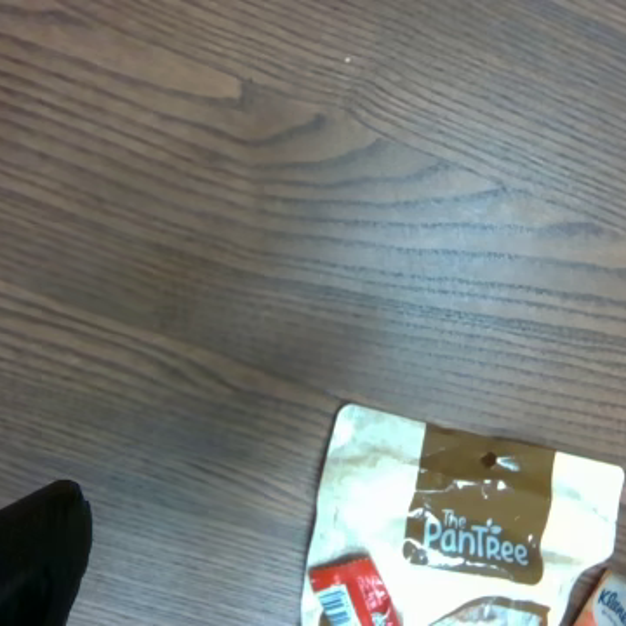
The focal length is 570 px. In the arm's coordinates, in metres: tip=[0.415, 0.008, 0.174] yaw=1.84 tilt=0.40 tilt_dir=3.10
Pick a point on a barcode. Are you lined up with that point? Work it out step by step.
Barcode: at (334, 600)
Going straight down, the gripper lands at: (328, 356)
Offset right in the image ~ 0.002 m
Offset up in the image ~ -0.114 m
Image right, in the arm's axes = (cos(yaw), sin(yaw)) = (cos(1.84), sin(1.84)) = (-0.266, 0.964)
Image up, in the arm's axes = (-sin(yaw), cos(yaw)) = (-0.964, -0.266)
Move = offset right * image right + offset up * image up = 0.002 * (-0.266, 0.964) + (-0.114) * (-0.964, -0.266) = (0.109, 0.032) m
Target = tip + move = (0.415, 0.008) + (0.109, 0.032) = (0.524, 0.040) m
Length of the move = sqrt(0.109**2 + 0.032**2) = 0.114 m
Lined up (within 0.02 m)? 0.114 >= 0.02, so no
